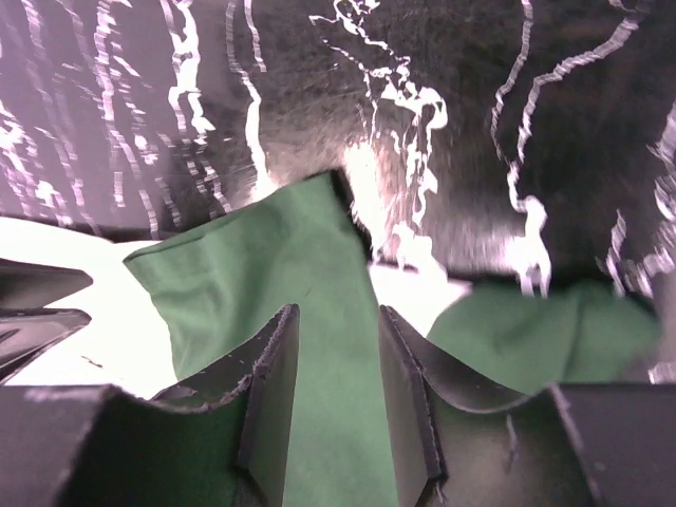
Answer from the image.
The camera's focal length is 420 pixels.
lens-to-surface at <464, 193> distance:
186 millimeters
excess range of the surface at <312, 416> relative to the surface at <569, 126>:
112 millimeters
the surface at <246, 381> range from camera:
79 millimeters
lens-to-surface at <440, 60> distance:
168 millimeters
closer to camera (the surface at <160, 120> vs the surface at <400, 36>):
the surface at <400, 36>
distance the surface at <464, 193> to the surface at <569, 126>:
48 millimeters
distance the surface at <160, 120> to the surface at <440, 60>:
172 millimeters
Euclidean distance the surface at <246, 381> to the surface at <400, 36>:
155 millimeters
